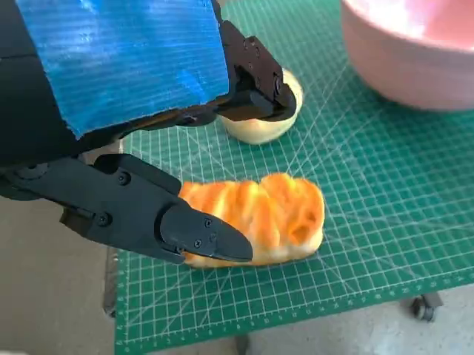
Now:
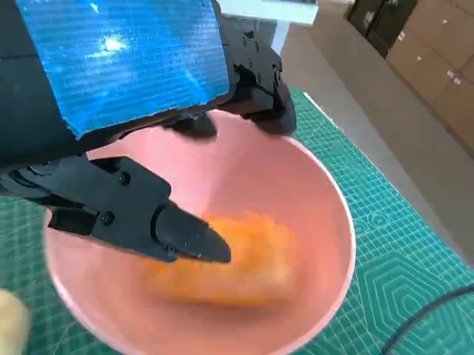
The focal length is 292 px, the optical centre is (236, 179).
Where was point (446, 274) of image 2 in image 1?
out of view
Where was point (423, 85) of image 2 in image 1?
out of view
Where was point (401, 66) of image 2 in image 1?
out of view
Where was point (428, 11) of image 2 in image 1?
out of view
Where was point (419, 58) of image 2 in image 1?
out of view
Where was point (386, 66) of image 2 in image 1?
out of view
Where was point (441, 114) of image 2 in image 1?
out of view
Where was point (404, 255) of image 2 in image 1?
out of view
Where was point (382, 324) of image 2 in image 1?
out of view
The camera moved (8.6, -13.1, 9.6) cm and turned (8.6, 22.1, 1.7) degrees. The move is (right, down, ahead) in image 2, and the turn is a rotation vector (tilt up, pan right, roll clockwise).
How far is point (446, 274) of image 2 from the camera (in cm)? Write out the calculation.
Same point in image 1: out of view, so can't triangulate
Depth by eye ≈ 30.6 cm
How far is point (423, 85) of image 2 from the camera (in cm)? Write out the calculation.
Same point in image 1: out of view, so can't triangulate
Depth by eye ≈ 224.9 cm
